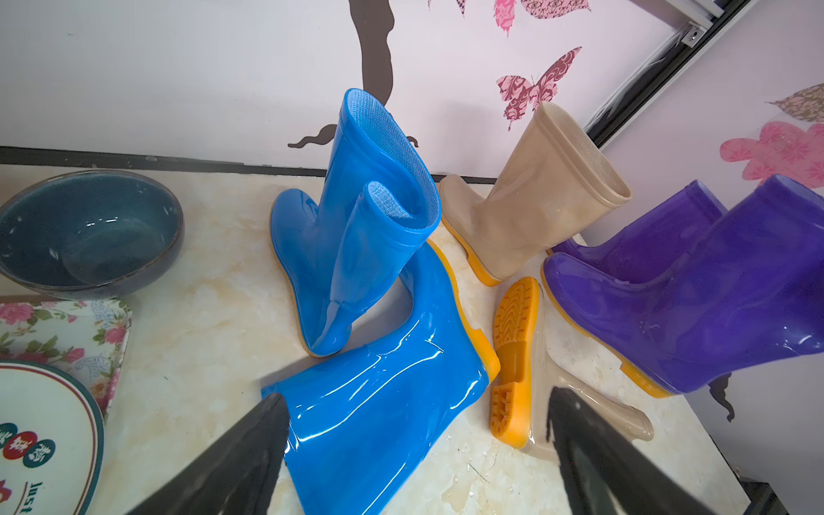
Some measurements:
Question: lateral delta fingertips to the beige boot at (559, 186)
[cm] Use a full sentence.
Answer: The lateral offset of the beige boot at (559, 186) from the gripper fingertips is 19 centimetres to the right.

Question: How far ahead of the fingertips is the floral tray at (81, 326), measured along the gripper's pointing direction? [cm] Use a full sentence.
Answer: In the pointing direction, the distance still to close between the jaws and the floral tray at (81, 326) is 17 centimetres.

Question: Where is the grey-blue bowl at (92, 226) left-right relative to the gripper fingers, and how far? [cm] Use a full sentence.
Answer: In the left-right direction, the grey-blue bowl at (92, 226) is displaced from the claw by 36 centimetres to the left.

Question: Where is the floral tray at (81, 326) left-right relative to the gripper fingers, and how far? [cm] Use a full sentence.
Answer: For the fingers to line up with the floral tray at (81, 326), the hand should shift 34 centimetres to the left.

Question: After a 43 centimetres push forward along its pointing axis, is the end effector still shy of the beige boot at (559, 186)?
Answer: no

